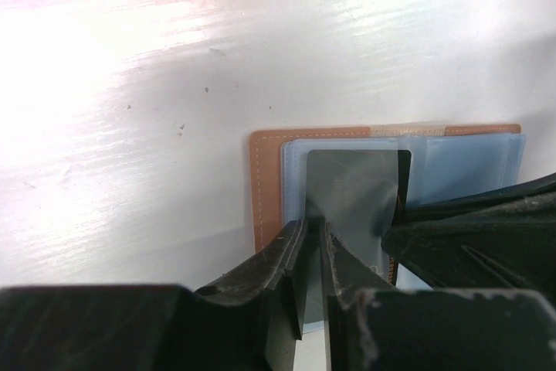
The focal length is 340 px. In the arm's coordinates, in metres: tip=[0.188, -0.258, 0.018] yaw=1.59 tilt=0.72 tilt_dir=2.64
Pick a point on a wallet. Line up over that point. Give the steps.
Wallet: at (265, 139)
Where the gripper would land: (303, 217)
Offset right in the picture ≈ -0.017 m
Offset up in the picture ≈ 0.038 m
Picture right, in the arm's axes = (cos(yaw), sin(yaw)) = (cos(1.59), sin(1.59)) = (-0.019, 1.000)
Picture up, in the arm's axes = (-sin(yaw), cos(yaw)) = (-1.000, -0.019)
Move = offset right × picture right + offset up × picture up = -0.017 × (-0.019, 1.000) + 0.038 × (-1.000, -0.019) = (-0.038, -0.018) m
Goal = tip + move = (0.188, -0.258) + (-0.038, -0.018) = (0.150, -0.276) m
Distance to move = √((-0.038)² + (-0.018)²) = 0.042 m
Lined up before moving (within 0.02 m)? 0.042 ≥ 0.02, so no
